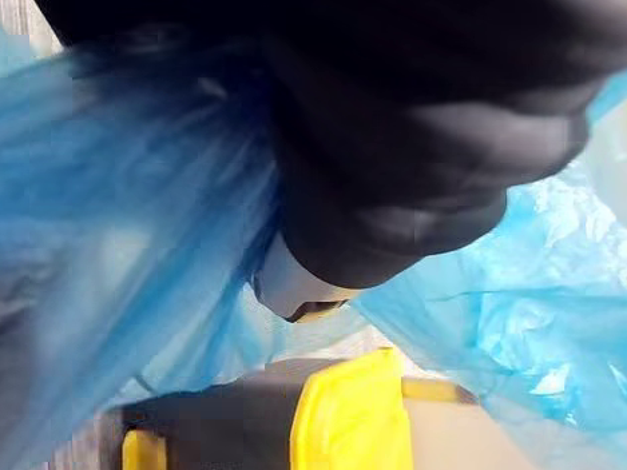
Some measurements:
The image puts the spot at (328, 285) at a depth of 8.5 centimetres.
Relative to the camera, the spot at (159, 228) sits at a depth of 9.7 centimetres.
The spot at (280, 303) has a depth from the camera of 10.6 centimetres.
The camera is separated from the spot at (54, 68) by 9.2 centimetres.
